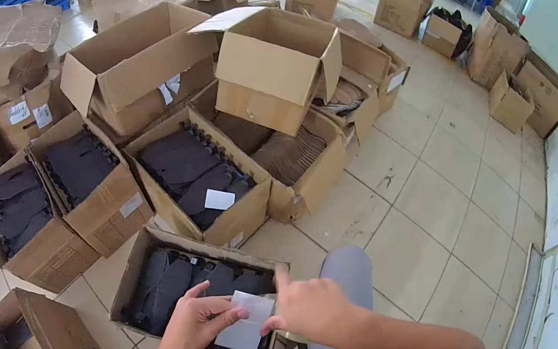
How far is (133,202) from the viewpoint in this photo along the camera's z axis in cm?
96.0

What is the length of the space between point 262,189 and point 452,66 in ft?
7.459

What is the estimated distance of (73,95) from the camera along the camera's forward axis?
79.0 centimetres

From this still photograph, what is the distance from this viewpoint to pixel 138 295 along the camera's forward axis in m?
0.715

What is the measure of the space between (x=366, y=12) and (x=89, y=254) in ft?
10.016

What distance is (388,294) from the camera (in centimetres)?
104.8

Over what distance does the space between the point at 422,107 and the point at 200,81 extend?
140.9cm

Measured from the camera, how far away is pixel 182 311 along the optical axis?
1.060 ft

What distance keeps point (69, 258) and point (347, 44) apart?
147.1 cm

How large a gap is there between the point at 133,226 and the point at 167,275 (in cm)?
40.0

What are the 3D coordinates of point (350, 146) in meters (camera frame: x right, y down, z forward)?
(0.357, -0.140, 1.400)

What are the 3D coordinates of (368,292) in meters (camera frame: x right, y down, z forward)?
(0.224, 0.284, 0.644)

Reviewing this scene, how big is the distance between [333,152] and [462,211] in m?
0.848

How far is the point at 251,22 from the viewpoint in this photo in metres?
0.930

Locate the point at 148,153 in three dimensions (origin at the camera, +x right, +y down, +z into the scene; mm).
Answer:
(-455, -76, 943)

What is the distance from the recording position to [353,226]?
120.3 centimetres

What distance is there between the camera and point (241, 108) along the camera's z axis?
3.214 feet

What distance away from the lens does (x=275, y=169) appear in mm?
1130
